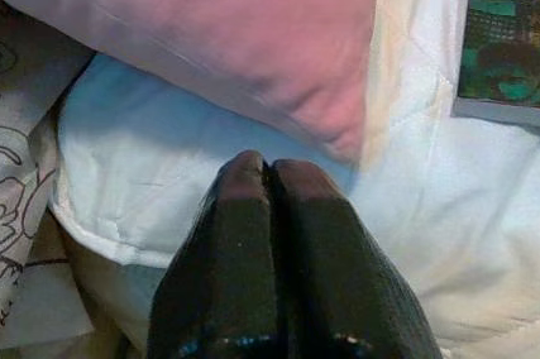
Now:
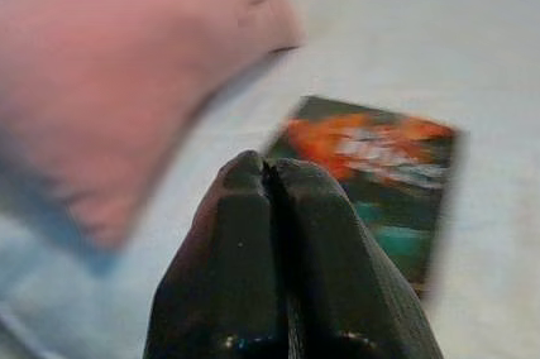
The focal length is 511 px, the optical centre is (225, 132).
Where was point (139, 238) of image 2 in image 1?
[365, 140]
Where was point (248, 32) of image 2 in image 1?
out of view
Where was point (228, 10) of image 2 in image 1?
out of view
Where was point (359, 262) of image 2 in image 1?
on the gripper
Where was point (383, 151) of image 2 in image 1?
out of view
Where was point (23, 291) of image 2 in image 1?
hidden
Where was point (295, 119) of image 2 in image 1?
out of view
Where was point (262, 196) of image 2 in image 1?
on the gripper
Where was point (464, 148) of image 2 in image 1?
out of view
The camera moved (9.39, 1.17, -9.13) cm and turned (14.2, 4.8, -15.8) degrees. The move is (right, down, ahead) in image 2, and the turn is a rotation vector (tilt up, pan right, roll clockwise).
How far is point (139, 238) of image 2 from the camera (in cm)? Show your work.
Match in image 1: (365, 140)
Lens distortion: small
Without the rotation = (365, 140) rotated by (-14.2, -4.8, 15.8) degrees = (300, 301)
Disparity in x = 300 - 139 = 161 px
Pixels from centre = 300 - 225 = 75 px
Depth = (focal length × move right - pixels from centre × move ahead) / disparity = (511 × 9.39 - 75 × (-9.13)) / 161 = (4798.29 - (-684.75)) / 161 = 5483.04 / 161 = 34.1 cm
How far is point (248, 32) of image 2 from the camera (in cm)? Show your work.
Match in image 1: out of view, so can't triangulate
Estimated depth ≈ 47.0 cm
